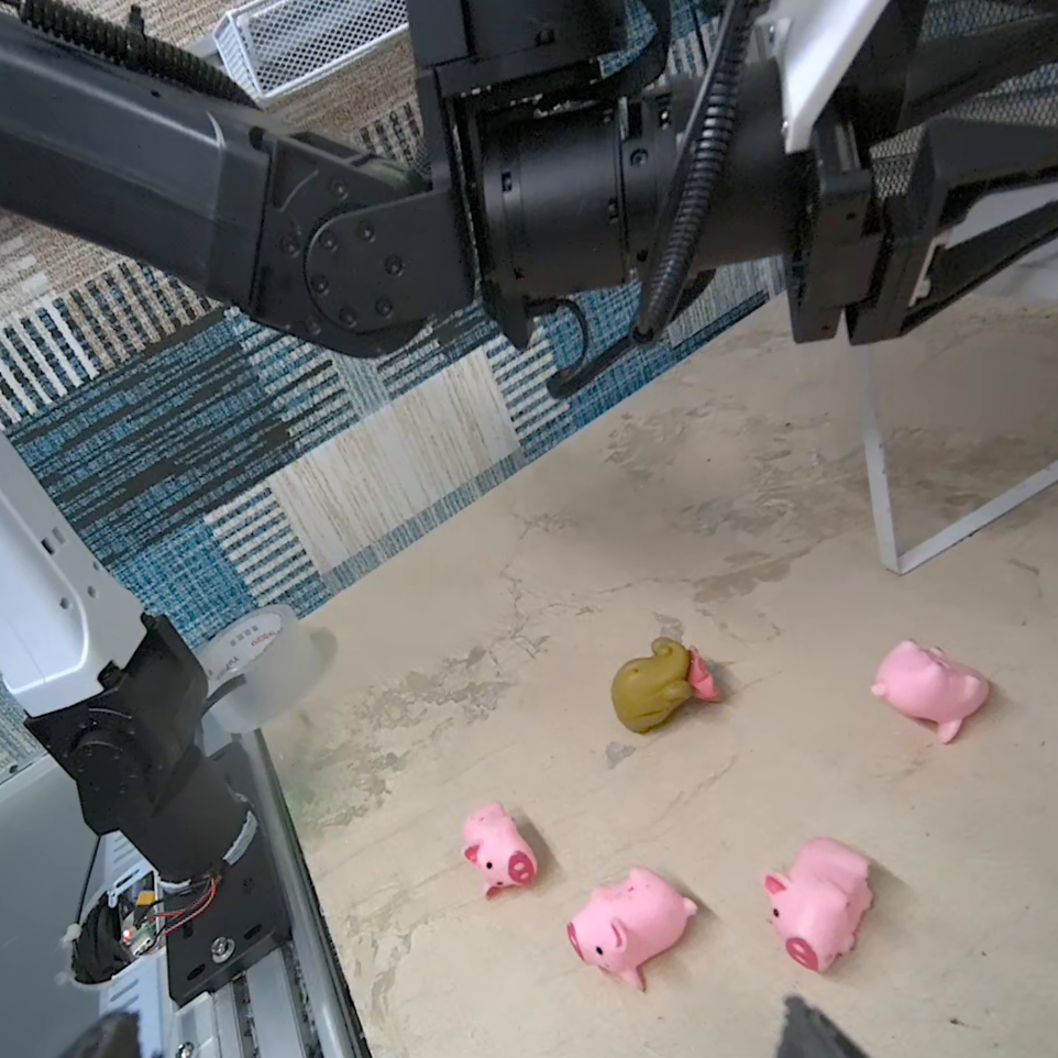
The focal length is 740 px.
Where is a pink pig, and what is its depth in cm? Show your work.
Position in the image: (637, 914)
Opposite edges: (599, 967), (661, 877)
Size in pixels = √((661 - 599)² + (967 - 877)²) = 109 px
True size ≈ 4.1 cm
Distance from the camera = focal length × true size / size in pixels = 740 × 4.1 / 109 = 27.8 cm
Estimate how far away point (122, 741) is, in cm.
38.7
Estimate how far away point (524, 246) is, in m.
0.263
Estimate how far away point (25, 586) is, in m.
0.348
